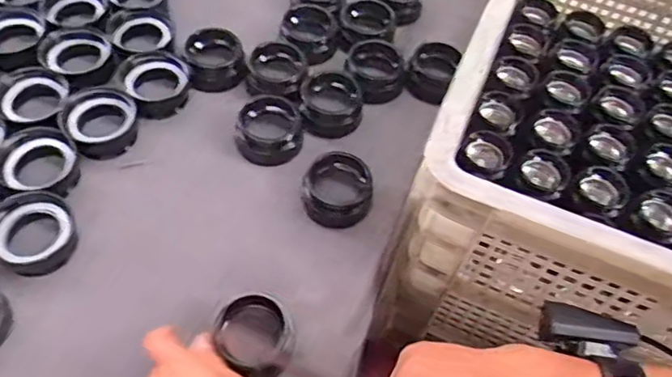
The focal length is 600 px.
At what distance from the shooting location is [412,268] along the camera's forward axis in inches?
23.49

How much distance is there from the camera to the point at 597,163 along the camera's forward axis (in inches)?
27.55

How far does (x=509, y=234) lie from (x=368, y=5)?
0.35 meters

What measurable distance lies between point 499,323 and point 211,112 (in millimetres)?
366

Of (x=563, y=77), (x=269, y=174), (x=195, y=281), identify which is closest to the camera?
(x=195, y=281)

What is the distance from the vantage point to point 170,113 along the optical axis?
63.3cm

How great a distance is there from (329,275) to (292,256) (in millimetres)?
42

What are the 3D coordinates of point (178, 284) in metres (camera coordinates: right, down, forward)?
(-0.140, 0.086, 0.531)

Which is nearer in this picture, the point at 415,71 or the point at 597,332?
the point at 597,332

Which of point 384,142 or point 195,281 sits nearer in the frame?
point 195,281

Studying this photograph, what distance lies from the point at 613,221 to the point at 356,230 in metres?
0.31

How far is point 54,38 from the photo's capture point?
0.62 metres

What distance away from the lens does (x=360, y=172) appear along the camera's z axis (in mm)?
560

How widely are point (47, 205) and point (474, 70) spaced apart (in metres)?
0.39

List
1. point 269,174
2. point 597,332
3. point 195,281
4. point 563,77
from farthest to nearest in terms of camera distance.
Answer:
1. point 563,77
2. point 269,174
3. point 195,281
4. point 597,332

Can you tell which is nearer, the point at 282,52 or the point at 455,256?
the point at 455,256

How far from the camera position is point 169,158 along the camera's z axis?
1.945 ft

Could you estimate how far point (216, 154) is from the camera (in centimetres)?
60.1

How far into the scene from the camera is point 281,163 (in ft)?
1.94

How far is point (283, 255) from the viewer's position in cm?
55.2

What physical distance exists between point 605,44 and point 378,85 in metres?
0.37

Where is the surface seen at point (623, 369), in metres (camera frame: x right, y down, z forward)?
(0.203, 0.128, 0.420)

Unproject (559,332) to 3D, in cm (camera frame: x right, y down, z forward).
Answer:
(17.2, 11.1, 45.8)
